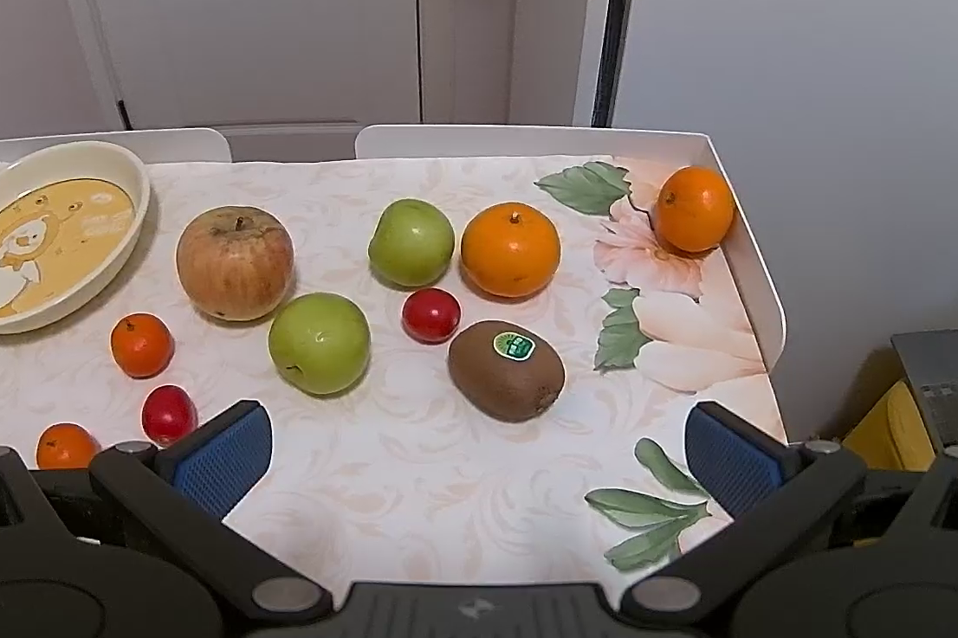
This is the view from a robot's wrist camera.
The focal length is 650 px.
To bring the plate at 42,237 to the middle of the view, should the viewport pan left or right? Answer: left
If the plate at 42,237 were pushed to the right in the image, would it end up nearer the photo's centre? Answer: yes
